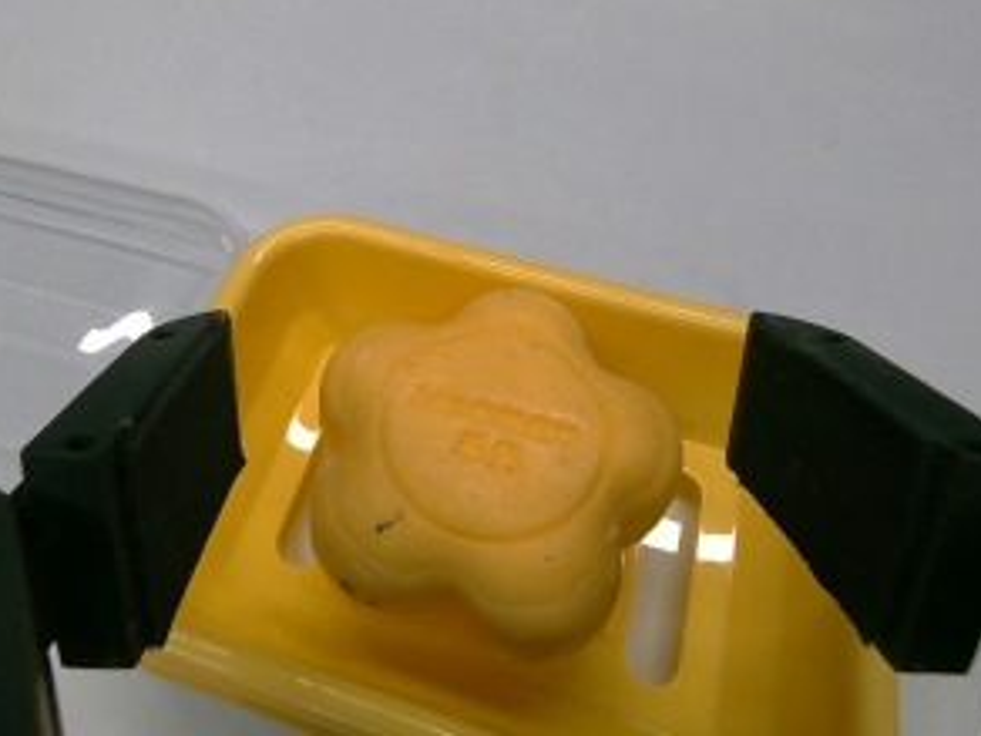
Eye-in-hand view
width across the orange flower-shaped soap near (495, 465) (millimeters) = 60
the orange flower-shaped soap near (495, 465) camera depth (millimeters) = 115
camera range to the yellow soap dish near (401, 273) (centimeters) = 16
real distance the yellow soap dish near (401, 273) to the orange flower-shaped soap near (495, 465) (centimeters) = 5
